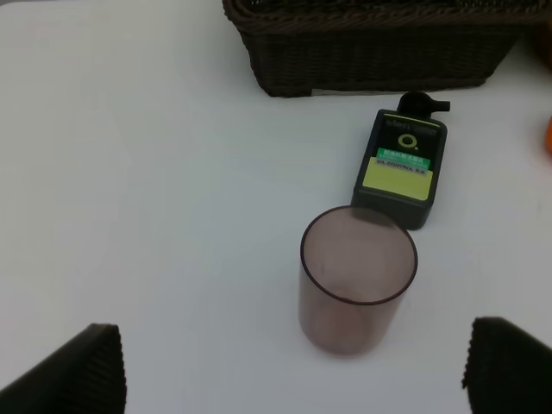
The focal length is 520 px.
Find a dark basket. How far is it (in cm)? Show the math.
Pixel: (379, 47)
Endpoints: (246, 48), (511, 48)
Size in the image = 511 - 246 = 265 px
Real size ≈ 24.8 cm
Depth = focal length × real size / size in the image = 520 × 24.8 / 265 = 48.7 cm
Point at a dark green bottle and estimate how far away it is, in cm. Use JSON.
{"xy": [401, 166], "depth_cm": 43.4}
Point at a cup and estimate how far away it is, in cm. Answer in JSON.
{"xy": [355, 278], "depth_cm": 38.0}
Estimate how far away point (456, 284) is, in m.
0.414
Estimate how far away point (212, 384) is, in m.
0.365
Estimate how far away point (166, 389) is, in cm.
36.2
